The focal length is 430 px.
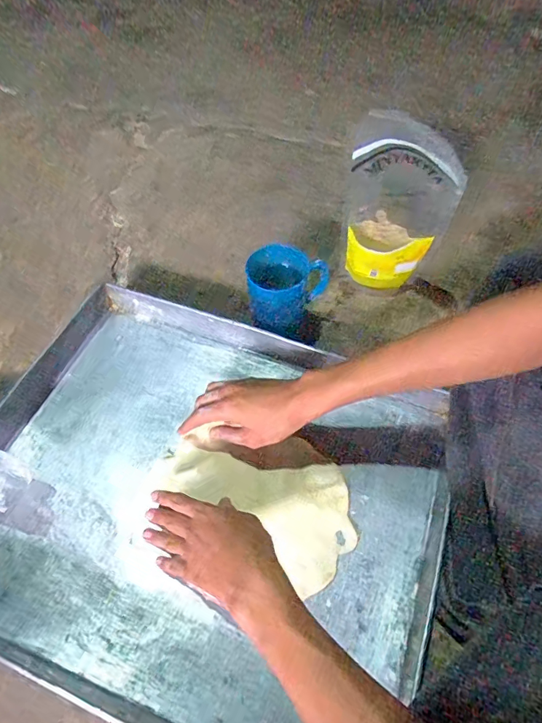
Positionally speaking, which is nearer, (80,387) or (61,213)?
(80,387)

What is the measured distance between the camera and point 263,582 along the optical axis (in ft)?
1.083

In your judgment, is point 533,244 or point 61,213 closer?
point 533,244

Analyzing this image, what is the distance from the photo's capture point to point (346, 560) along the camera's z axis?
0.468m

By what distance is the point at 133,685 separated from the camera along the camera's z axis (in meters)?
0.403

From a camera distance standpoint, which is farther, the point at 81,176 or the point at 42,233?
the point at 81,176

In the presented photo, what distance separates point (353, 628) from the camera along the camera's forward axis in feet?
1.409

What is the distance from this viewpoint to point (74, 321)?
610 millimetres

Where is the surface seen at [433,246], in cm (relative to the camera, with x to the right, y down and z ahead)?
(23.7, -16.7, 63.0)

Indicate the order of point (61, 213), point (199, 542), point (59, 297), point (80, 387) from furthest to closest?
point (61, 213)
point (59, 297)
point (80, 387)
point (199, 542)

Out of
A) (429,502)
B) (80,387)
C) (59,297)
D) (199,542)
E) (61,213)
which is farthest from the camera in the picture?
(61,213)

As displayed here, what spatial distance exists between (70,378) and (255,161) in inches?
20.97

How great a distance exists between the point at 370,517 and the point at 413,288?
0.352 meters

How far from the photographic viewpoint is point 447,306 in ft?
2.166

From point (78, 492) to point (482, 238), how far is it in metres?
0.614

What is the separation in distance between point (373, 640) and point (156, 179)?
0.786 meters

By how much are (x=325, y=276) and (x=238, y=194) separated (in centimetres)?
30.3

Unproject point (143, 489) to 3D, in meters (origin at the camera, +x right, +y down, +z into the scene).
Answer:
(-0.149, 0.149, 0.505)

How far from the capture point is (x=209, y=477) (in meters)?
0.514

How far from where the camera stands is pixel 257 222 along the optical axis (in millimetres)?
751

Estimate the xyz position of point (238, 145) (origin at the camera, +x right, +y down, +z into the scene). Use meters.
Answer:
(-0.063, -0.424, 0.850)

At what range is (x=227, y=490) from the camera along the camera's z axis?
505 mm

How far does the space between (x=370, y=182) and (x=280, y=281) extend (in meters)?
0.174
